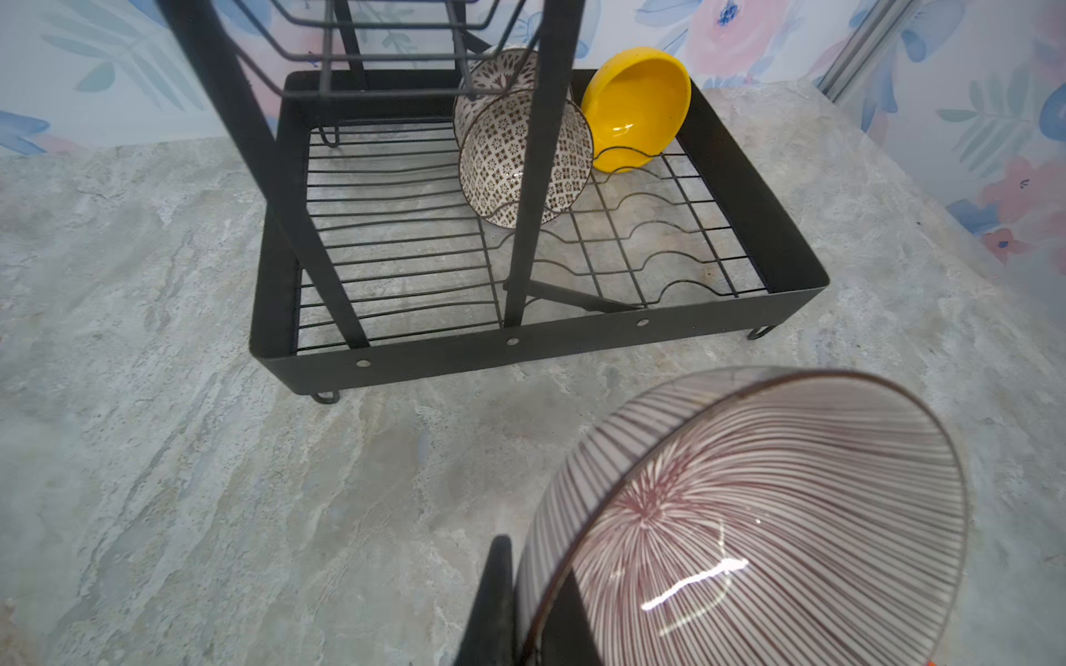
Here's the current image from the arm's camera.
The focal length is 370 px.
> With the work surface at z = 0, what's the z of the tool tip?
I'd estimate 172 mm.
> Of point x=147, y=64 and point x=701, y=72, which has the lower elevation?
It's point x=701, y=72.
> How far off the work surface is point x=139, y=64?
It's 60 mm up.
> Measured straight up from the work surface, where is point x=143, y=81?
Its height is 48 mm.
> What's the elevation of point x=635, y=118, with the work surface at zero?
Its height is 49 mm.
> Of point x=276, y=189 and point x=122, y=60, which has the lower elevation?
Point x=122, y=60 is lower.
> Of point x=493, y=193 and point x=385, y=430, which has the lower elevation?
It's point x=385, y=430.
